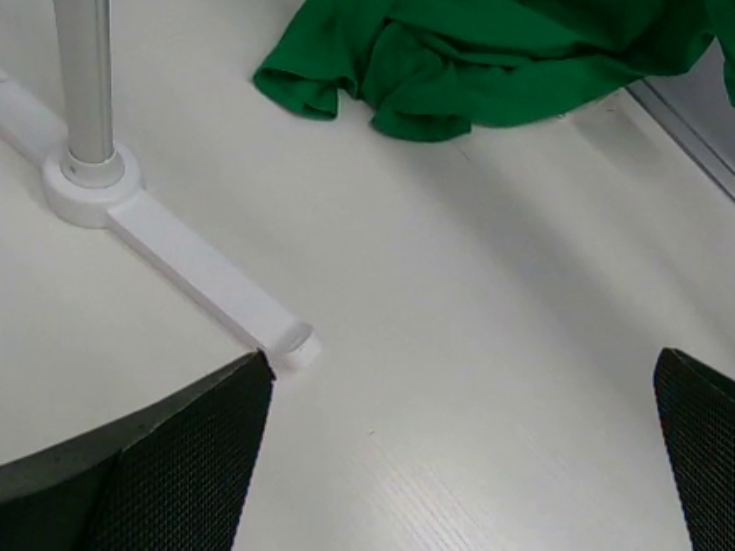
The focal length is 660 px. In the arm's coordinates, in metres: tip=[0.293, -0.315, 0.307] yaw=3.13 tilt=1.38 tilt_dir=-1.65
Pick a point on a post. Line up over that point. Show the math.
Post: pixel (88, 71)
Going straight down, the gripper lands at: (303, 534)
Gap right in the picture ~ -0.150 m
Gap up in the picture ~ 0.209 m
Picture right, in the arm's axes = (cos(yaw), sin(yaw)) = (cos(3.13), sin(3.13)) = (-1.000, 0.012)
Picture up, in the arm's axes = (-sin(yaw), cos(yaw)) = (-0.012, -1.000)
Move = gap right * picture right + gap up * picture up = -0.150 * (-1.000, 0.012) + 0.209 * (-0.012, -1.000) = (0.147, -0.211) m
Goal = tip + move = (0.293, -0.315) + (0.147, -0.211) = (0.440, -0.526) m
Length of the move = sqrt(0.147**2 + (-0.211)**2) = 0.257 m
Lined up before the move (within 0.02 m)? 0.257 >= 0.02, so no
